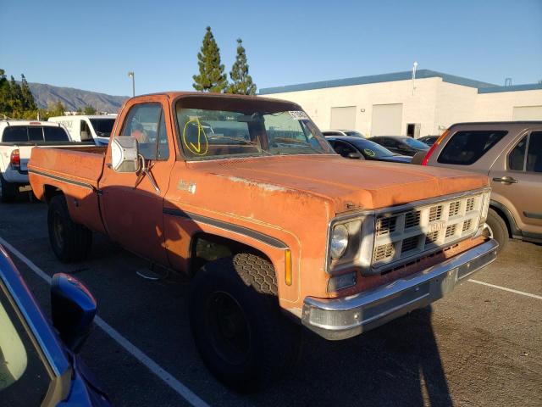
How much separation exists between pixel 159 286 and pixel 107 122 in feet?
35.8

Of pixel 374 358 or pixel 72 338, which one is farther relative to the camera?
pixel 374 358

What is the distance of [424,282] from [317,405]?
1.07m

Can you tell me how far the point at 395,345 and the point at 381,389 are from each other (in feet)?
2.20

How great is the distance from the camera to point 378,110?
32906 mm

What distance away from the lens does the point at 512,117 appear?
30.6 m

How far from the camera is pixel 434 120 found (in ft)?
97.3

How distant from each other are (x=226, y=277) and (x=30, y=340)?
53.8 inches

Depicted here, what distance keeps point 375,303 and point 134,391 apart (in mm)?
1800

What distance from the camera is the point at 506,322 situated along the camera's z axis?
3.99 m

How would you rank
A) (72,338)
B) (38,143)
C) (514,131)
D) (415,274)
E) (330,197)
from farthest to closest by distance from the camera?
(38,143) > (514,131) > (415,274) > (330,197) > (72,338)

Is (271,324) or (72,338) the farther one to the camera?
(271,324)

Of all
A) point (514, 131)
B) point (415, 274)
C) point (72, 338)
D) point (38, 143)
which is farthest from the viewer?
point (38, 143)

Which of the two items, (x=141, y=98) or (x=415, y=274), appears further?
(x=141, y=98)

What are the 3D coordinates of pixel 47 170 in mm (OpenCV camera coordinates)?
(-2971, -432, 5520)

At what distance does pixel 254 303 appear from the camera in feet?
8.41

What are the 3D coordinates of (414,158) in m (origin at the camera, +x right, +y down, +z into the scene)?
(2.29, -0.72, 6.65)

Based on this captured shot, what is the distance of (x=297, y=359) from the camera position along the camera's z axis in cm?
268

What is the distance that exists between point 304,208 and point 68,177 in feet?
12.2

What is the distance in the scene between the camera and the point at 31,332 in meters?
1.45

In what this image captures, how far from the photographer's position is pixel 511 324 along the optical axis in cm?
395

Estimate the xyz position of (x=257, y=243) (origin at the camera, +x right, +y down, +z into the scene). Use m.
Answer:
(-0.08, 0.25, 2.60)

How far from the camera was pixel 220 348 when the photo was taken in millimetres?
2980
